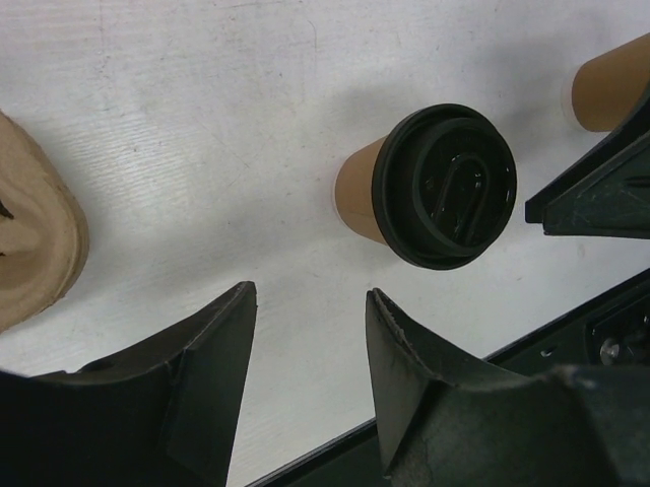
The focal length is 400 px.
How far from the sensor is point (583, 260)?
399mm

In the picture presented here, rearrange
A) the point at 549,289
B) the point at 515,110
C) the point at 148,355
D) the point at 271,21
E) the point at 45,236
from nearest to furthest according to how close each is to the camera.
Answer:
the point at 148,355, the point at 45,236, the point at 271,21, the point at 515,110, the point at 549,289

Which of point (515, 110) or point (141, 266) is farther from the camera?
point (515, 110)

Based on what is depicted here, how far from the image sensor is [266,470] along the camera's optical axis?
290 millimetres

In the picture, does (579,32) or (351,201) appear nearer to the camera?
(351,201)

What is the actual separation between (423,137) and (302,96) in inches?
4.42

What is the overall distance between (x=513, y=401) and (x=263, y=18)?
28.2 cm

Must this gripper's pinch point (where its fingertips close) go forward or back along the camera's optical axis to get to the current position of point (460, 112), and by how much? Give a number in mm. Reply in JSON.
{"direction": "forward", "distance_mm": 57}

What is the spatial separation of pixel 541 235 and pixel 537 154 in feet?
0.247

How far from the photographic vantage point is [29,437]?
0.137 feet

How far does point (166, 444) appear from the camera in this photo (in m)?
0.068

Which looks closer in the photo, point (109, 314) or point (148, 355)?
point (148, 355)

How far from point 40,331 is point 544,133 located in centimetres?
42.0

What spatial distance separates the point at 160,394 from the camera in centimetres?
6.6

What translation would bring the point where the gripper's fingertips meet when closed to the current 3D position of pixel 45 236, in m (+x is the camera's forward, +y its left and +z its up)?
(0.020, 0.114, 0.022)

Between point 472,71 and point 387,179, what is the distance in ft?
0.627

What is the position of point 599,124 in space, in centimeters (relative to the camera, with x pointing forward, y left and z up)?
(34.8, -24.4, 10.9)

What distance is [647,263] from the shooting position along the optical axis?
0.441 m

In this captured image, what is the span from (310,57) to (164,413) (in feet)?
0.860

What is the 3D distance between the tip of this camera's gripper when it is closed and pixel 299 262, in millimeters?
136

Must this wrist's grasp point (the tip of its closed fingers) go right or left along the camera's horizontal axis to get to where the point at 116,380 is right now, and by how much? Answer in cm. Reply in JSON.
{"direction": "left", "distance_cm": 2.6}

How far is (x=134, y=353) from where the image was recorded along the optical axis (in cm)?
8.2

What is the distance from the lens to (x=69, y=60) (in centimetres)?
22.2

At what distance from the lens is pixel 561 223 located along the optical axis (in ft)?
0.602

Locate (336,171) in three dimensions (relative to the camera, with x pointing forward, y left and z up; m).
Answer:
(0.289, -0.010, 0.055)

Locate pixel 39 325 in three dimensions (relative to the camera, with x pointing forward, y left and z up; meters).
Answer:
(0.228, 0.164, -0.045)

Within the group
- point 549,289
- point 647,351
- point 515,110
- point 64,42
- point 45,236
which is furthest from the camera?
point 647,351
